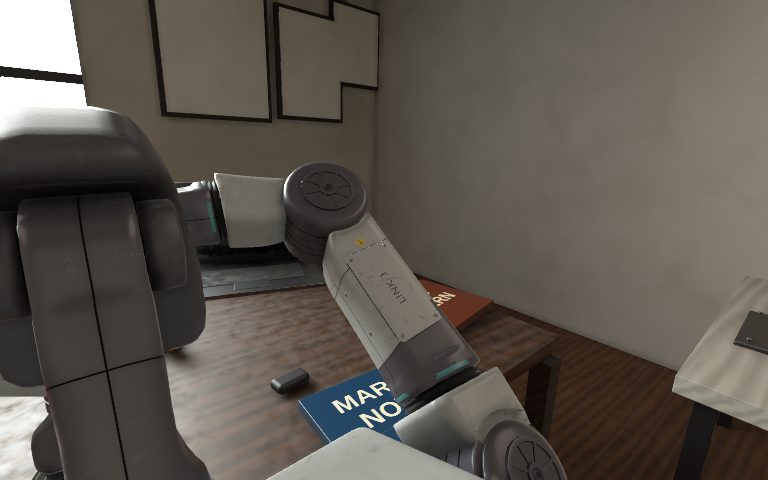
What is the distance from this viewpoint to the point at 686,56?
212.5 centimetres

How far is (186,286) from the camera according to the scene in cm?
22.6

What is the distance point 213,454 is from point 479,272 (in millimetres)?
2955

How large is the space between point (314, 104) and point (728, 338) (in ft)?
11.33

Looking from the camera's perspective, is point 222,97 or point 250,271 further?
point 222,97

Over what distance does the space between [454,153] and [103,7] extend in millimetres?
2852

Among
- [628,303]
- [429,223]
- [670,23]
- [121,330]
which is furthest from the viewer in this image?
[429,223]

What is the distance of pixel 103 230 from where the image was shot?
0.497 feet

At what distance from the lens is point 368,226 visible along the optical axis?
1.418ft

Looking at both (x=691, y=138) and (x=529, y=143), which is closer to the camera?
(x=691, y=138)

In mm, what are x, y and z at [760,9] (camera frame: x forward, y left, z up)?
(1884, -1903, 1165)

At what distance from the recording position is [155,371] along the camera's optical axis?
0.511ft

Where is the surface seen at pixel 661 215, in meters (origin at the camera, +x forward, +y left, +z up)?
(2.320, -1.727, 0.152)

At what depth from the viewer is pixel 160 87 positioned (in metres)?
2.82

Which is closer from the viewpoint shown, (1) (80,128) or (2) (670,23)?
(1) (80,128)

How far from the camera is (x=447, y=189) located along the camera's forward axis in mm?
3582

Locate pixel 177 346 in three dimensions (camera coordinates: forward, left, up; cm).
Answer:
(23.3, 12.9, -6.6)

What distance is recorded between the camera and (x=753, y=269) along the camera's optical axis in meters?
2.04

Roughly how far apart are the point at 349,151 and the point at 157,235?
13.417ft

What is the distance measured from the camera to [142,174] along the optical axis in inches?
6.46

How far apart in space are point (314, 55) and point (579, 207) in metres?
2.71

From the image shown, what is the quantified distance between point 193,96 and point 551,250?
306.6 centimetres

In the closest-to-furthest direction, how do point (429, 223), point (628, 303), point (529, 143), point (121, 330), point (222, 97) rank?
1. point (121, 330)
2. point (628, 303)
3. point (529, 143)
4. point (222, 97)
5. point (429, 223)
